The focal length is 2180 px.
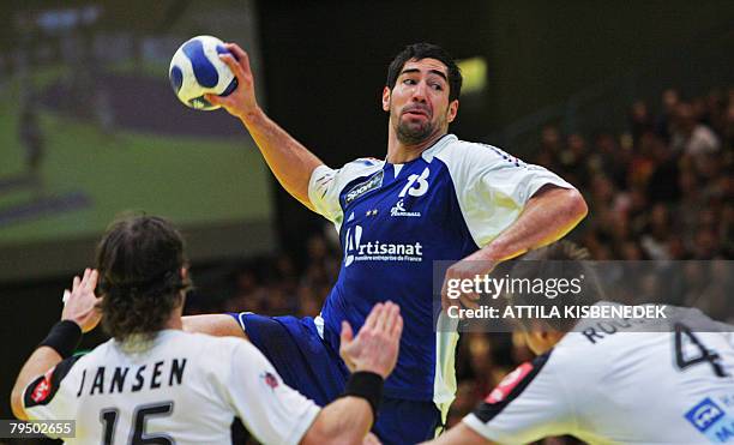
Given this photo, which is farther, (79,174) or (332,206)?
(79,174)

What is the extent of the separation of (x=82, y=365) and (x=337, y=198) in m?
4.56

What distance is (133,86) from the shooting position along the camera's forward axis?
38.0 metres

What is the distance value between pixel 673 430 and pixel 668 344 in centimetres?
43

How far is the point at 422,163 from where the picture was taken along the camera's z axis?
12.3 metres

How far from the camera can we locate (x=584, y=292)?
9555mm

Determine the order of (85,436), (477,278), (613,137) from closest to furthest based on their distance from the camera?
(85,436), (477,278), (613,137)

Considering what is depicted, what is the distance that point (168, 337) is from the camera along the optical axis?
27.7 feet

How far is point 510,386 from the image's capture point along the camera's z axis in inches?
340

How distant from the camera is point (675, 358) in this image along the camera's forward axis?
8.47 metres

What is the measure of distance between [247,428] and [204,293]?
28892 mm

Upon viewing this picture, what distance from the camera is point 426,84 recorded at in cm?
1256

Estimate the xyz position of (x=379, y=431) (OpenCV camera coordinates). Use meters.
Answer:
(0.07, 1.12, 11.72)

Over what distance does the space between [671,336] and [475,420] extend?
85cm

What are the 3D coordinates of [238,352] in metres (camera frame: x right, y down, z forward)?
(-0.49, 0.49, 8.30)

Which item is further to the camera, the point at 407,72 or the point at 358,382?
the point at 407,72

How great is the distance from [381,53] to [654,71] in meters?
7.32

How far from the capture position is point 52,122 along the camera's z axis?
123 ft

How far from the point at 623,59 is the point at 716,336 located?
3148 centimetres

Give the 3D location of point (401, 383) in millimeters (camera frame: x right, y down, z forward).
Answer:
(183, 863, 11711)

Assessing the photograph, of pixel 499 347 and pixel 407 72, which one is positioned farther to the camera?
pixel 499 347

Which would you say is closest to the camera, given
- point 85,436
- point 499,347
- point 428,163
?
point 85,436

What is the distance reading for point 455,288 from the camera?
10.2 metres
